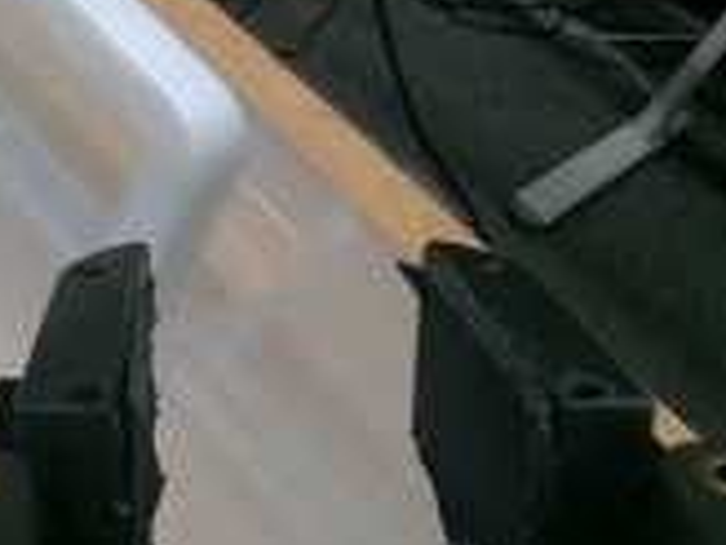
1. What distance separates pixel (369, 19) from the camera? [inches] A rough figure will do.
69
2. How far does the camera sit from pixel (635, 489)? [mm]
78
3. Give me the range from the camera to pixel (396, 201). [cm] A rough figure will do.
51
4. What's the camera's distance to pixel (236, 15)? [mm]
1643
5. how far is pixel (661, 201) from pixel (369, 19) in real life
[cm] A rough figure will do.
59
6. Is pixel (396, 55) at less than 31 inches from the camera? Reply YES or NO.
NO
